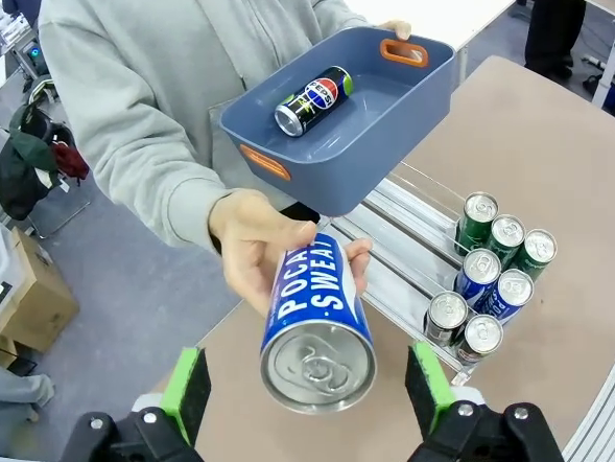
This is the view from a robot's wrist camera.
Give me the depth of point (383, 195). 705 millimeters
In terms of depth, which comes first from the camera: point (321, 328) or point (549, 276)? point (321, 328)
Compute the depth of point (403, 275) in camera coordinates. 622 millimeters
Compare the depth of point (36, 287) and point (398, 254). Which is farther? point (36, 287)
Could you check if point (37, 372) is closer to the camera than 3400 millimeters? Yes or no? yes
